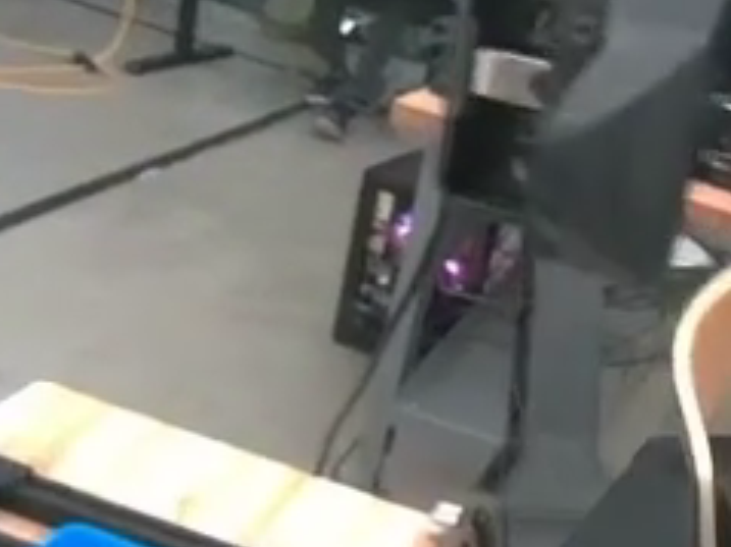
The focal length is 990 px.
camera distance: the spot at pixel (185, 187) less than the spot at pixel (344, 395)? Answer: no
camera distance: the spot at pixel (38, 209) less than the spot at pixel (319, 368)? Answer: no
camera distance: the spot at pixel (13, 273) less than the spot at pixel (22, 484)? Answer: no
